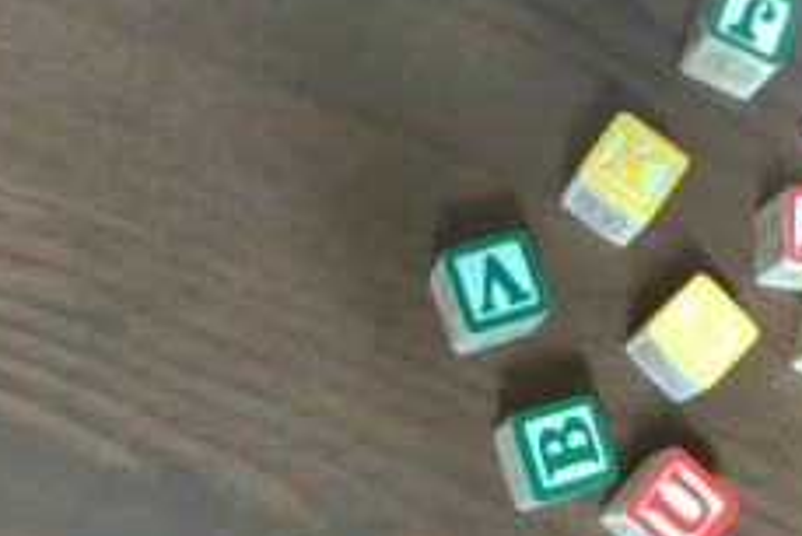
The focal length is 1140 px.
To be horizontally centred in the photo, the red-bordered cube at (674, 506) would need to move left.
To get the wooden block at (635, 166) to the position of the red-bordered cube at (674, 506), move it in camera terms 11 mm right, 117 mm down and 15 mm back.
